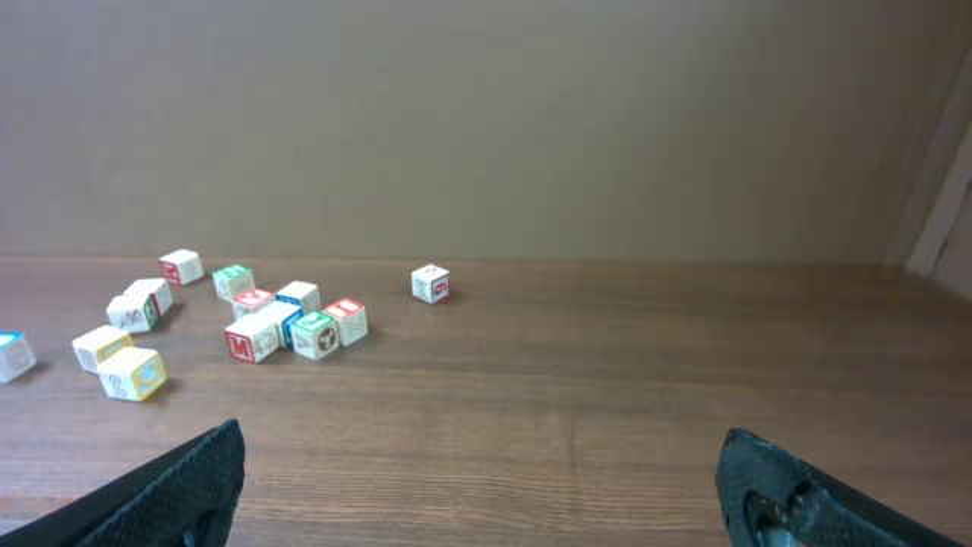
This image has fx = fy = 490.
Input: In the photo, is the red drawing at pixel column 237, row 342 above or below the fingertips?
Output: above
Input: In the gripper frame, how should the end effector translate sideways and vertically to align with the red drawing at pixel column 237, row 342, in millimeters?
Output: 215 mm left / 163 mm down
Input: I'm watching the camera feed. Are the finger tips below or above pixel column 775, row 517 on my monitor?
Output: above
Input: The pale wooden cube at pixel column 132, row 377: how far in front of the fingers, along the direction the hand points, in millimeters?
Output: about 234 mm
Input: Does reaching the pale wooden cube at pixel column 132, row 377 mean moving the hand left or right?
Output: left
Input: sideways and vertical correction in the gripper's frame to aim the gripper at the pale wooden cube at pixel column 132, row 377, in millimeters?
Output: 270 mm left / 159 mm down
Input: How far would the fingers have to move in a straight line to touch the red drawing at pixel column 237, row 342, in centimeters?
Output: about 39.6 cm
